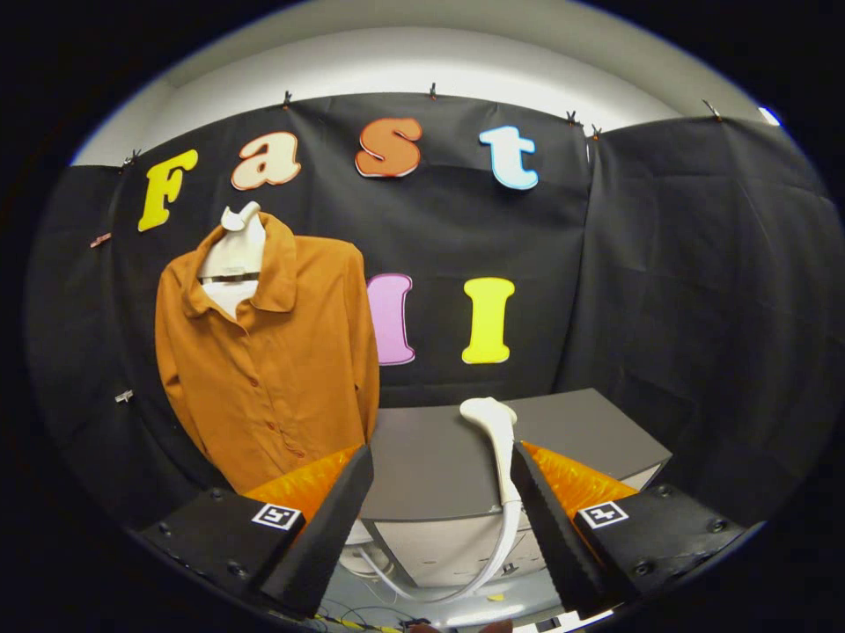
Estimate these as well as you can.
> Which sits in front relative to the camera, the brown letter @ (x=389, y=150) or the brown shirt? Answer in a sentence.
The brown letter @ (x=389, y=150) and the brown shirt differ in depth, and the closer of them is the brown shirt.
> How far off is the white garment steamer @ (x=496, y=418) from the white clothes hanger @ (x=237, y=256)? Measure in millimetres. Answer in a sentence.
The vector from the white clothes hanger @ (x=237, y=256) to the white garment steamer @ (x=496, y=418) has a length of 539 millimeters.
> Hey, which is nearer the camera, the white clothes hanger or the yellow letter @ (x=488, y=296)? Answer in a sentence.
Comparing how far the white clothes hanger and the yellow letter @ (x=488, y=296) are from the camera, the nearer is the white clothes hanger.
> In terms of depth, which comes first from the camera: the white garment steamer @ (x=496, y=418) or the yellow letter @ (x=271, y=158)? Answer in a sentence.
Between the white garment steamer @ (x=496, y=418) and the yellow letter @ (x=271, y=158), the one more in the foreground is the white garment steamer.
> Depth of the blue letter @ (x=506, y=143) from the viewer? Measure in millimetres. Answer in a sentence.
The blue letter @ (x=506, y=143) appears at a camera distance of 752 millimeters.
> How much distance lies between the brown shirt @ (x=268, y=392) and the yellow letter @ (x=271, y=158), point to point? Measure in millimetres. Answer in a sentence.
The estimated distance from the yellow letter @ (x=271, y=158) to the brown shirt @ (x=268, y=392) is 791 millimeters.
